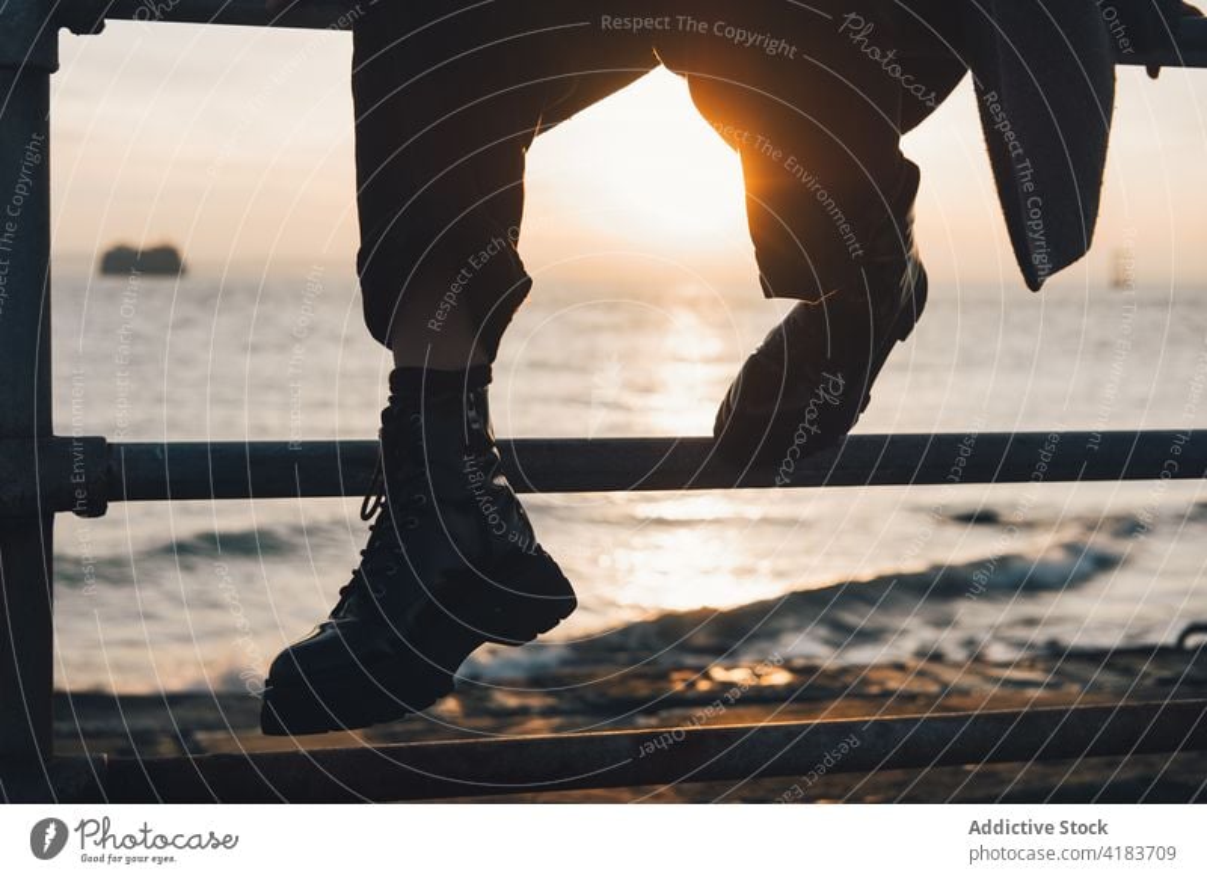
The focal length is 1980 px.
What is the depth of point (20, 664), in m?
1.476
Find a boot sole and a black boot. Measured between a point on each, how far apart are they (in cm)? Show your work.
Boot sole: at (426, 653), depth ≈ 153.3 cm
Black boot: at (421, 569), depth ≈ 155.5 cm
Difference across the image ≈ 6.4 cm
Depth difference = 155.5 - 153.3 = 2.2 cm
Straight-line distance = sqrt(difference across the image^2 + depth difference^2) = sqrt(6.4^2 + 2.2^2) = 6.8 cm
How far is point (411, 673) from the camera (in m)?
1.521
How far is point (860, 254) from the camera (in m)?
1.635
